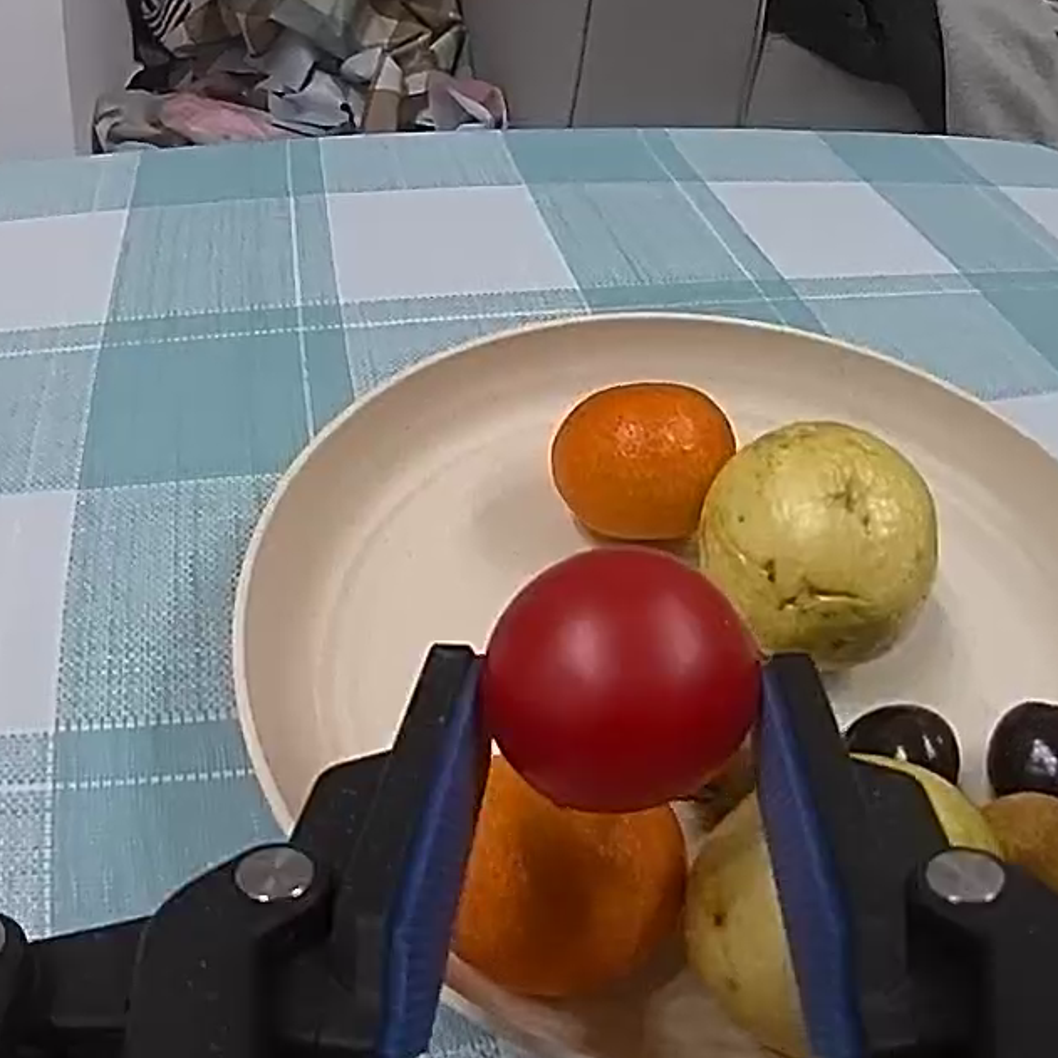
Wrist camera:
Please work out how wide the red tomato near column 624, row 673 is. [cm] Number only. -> 3.0
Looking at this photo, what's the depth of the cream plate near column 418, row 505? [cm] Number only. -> 22.8
